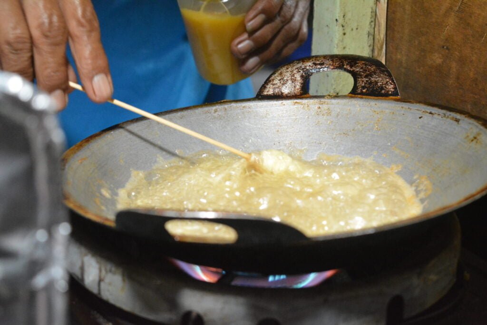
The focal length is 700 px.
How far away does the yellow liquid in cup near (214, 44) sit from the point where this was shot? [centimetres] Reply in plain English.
The yellow liquid in cup near (214, 44) sits 77.9 cm from the camera.

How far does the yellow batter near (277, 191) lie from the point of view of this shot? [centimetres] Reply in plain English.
The yellow batter near (277, 191) is at a depth of 60.7 cm.

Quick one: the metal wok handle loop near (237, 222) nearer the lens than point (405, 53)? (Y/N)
Y

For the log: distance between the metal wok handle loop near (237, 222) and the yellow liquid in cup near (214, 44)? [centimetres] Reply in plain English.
The real-world distance between the metal wok handle loop near (237, 222) and the yellow liquid in cup near (214, 44) is approximately 37.3 cm.

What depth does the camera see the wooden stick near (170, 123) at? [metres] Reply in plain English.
From the viewpoint of this photo, the wooden stick near (170, 123) is 0.631 m away.

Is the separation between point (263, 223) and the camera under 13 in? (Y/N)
N

